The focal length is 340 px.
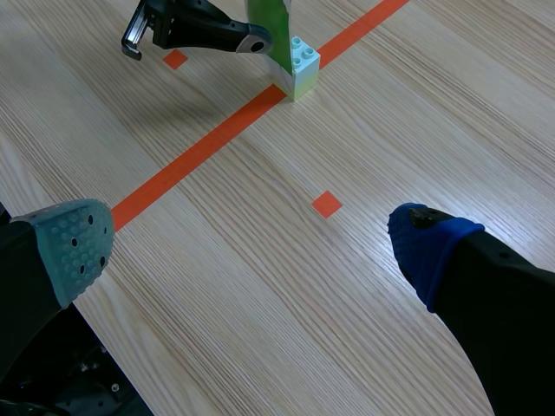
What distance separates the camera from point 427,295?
0.094 meters

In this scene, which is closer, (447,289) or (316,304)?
(447,289)

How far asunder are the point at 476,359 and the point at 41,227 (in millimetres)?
110

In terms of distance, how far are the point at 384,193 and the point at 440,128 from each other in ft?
0.297

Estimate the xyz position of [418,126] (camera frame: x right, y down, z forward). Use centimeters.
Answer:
(13.0, -7.6, 32.4)

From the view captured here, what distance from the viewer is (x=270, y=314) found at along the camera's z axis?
10.58 inches

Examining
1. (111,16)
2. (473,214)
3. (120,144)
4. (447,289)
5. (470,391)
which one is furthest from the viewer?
(111,16)

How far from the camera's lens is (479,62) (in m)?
0.349

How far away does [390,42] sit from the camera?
14.03 inches

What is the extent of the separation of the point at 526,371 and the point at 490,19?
1.395 ft

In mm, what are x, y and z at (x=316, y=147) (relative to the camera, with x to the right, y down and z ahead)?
(32, -54, 316)

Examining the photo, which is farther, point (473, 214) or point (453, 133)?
point (453, 133)

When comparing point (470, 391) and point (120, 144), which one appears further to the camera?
point (120, 144)

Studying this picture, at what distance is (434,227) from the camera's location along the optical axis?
0.089m

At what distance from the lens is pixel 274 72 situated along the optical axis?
0.319m

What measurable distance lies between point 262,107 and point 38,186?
217mm

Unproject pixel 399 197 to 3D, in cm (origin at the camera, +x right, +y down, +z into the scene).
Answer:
(10.3, -0.8, 30.1)

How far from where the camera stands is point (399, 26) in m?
0.363

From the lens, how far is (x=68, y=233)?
9.0cm

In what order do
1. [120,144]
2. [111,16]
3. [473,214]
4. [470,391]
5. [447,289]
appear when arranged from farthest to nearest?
[111,16]
[120,144]
[473,214]
[470,391]
[447,289]

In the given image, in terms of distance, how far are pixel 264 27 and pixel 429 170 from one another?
191 millimetres

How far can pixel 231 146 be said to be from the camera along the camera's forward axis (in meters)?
0.316

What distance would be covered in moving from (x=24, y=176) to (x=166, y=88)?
0.503 feet
